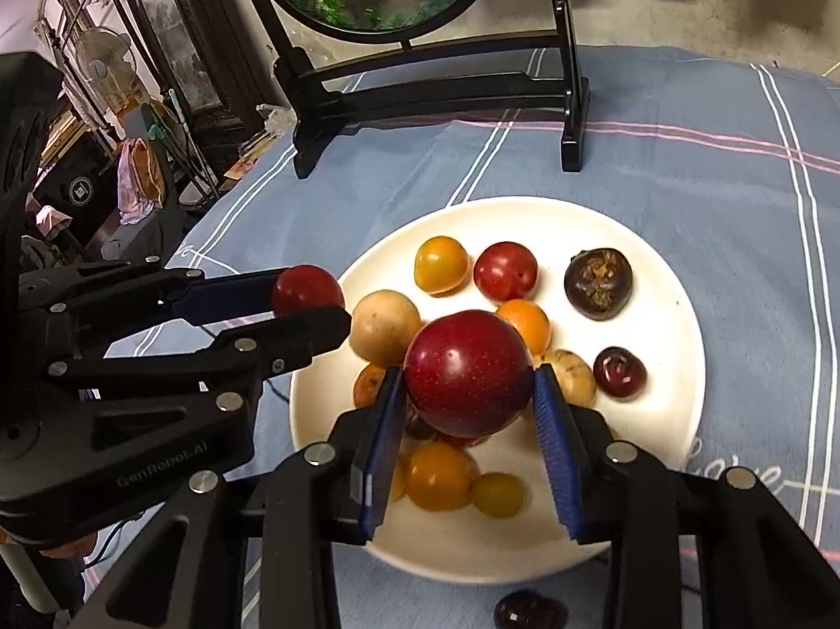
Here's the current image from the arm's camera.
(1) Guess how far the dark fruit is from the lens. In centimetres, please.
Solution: 14.3cm
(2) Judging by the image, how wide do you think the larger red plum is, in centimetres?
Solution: 3.6cm
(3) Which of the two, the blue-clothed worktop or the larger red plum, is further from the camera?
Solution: the blue-clothed worktop
